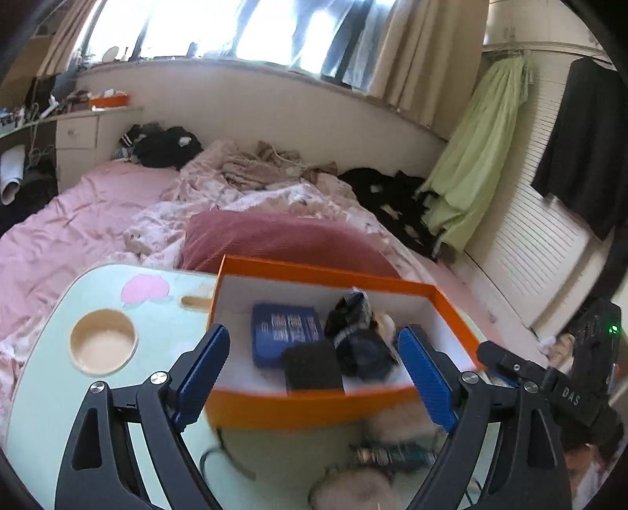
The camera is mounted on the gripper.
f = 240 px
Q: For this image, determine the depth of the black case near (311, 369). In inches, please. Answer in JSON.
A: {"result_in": 6.4}
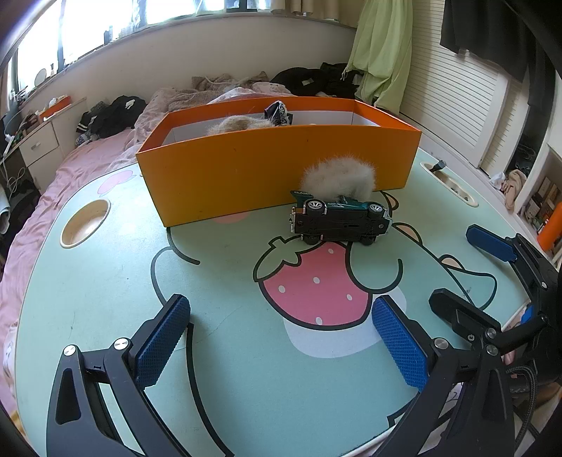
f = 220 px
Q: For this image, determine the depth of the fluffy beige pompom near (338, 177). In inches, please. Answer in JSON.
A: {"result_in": 5.8}
